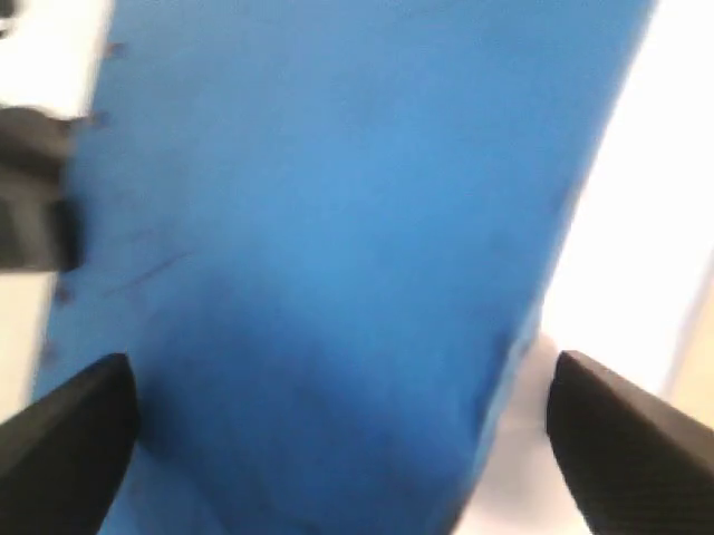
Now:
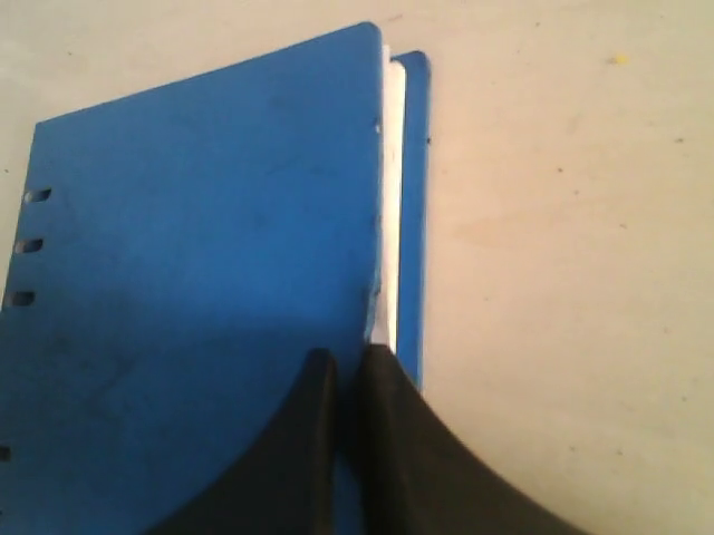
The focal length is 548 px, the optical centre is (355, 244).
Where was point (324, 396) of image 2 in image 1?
on the gripper
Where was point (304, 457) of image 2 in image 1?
on the gripper
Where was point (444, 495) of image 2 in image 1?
on the gripper
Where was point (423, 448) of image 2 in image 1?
on the gripper
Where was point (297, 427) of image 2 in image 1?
on the gripper
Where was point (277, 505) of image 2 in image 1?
on the gripper
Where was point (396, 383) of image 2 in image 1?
on the gripper
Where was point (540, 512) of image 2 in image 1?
on the gripper
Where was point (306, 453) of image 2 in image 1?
on the gripper
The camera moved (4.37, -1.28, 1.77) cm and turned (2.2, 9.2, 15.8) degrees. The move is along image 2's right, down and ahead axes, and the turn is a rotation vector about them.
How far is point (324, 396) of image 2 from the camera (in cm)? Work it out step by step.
Same point in image 1: it moves with the camera, so can't triangulate
Depth ≈ 9.6 cm
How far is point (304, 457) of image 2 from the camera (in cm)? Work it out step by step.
Same point in image 1: it moves with the camera, so can't triangulate
Depth ≈ 7.8 cm
